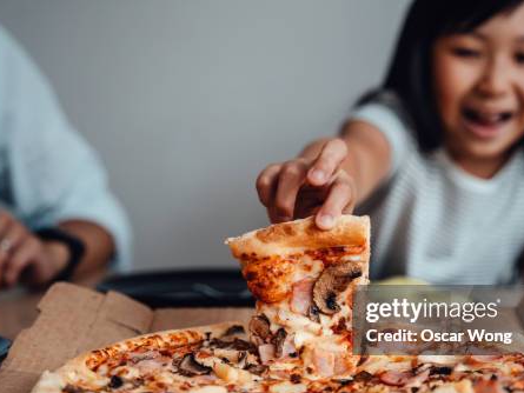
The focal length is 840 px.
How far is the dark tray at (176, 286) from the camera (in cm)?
81.7
